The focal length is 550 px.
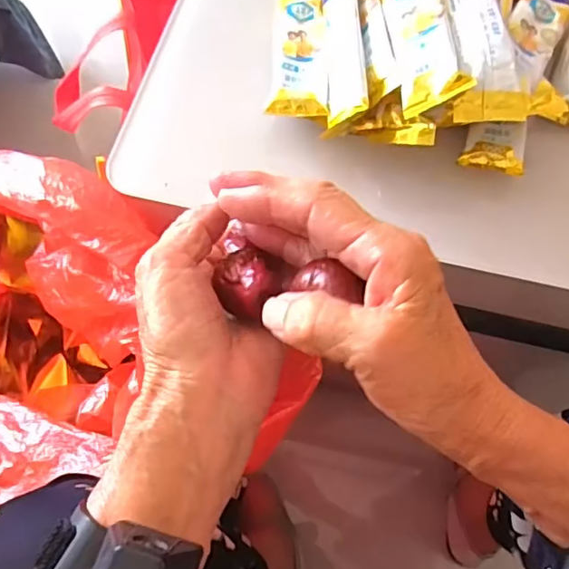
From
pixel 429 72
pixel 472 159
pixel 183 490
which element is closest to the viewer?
pixel 183 490

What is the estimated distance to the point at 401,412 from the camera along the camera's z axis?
8.32 inches

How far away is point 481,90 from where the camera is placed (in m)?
0.33

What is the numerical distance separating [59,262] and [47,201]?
0.226 feet

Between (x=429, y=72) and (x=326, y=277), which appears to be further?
(x=429, y=72)

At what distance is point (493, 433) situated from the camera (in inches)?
8.37

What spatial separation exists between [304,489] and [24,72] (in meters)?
1.01

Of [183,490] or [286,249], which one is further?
[286,249]

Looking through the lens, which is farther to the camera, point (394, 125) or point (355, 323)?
point (394, 125)

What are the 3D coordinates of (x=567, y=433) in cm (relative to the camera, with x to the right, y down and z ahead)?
(11.9, 6.3, 22.0)

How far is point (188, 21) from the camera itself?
0.44 metres

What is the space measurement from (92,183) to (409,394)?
0.867 ft

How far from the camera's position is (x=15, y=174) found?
0.39m

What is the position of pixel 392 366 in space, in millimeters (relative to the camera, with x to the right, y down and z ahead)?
(40, 31, 200)

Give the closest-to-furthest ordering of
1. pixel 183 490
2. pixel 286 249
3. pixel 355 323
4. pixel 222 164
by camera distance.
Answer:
pixel 355 323 → pixel 183 490 → pixel 286 249 → pixel 222 164

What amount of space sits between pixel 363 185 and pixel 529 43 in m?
0.14

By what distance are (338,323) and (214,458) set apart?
0.08 metres

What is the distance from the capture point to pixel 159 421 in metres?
0.23

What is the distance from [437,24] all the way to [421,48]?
0.071 ft

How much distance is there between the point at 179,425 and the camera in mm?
225

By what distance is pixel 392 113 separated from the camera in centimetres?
36.5

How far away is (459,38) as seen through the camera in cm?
34.8

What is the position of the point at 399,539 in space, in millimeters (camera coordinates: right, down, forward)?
(249, 553, 1145)
